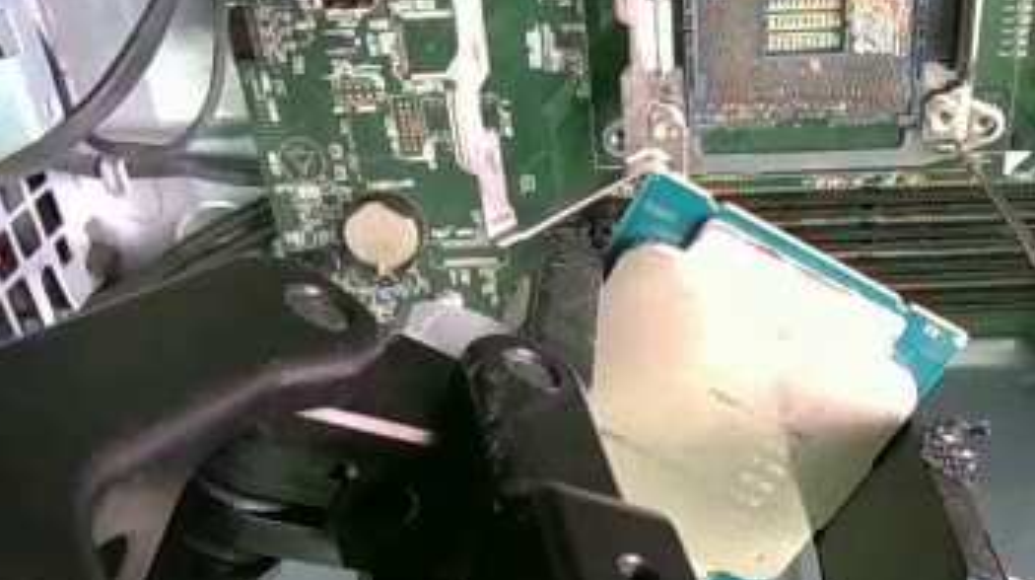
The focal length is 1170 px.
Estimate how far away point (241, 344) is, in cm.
9.4
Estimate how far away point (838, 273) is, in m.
0.141
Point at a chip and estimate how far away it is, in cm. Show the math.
Position in the image: (799, 7)
Opposite edges: (688, 24), (922, 15)
Size in the image = √((922 - 688)² + (24 - 15)²) = 234 px
Actual size ≈ 5.6 cm
Distance = focal length × actual size / size in the image = 1170 × 5.6 / 234 = 28.0 cm
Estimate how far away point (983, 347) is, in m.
0.336
